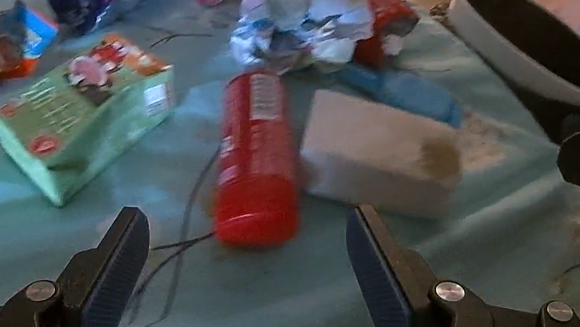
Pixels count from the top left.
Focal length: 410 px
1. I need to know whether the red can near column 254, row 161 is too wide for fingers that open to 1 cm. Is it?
Yes
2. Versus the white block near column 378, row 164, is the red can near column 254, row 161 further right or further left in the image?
Left
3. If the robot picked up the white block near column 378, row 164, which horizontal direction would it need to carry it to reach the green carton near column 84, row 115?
Left
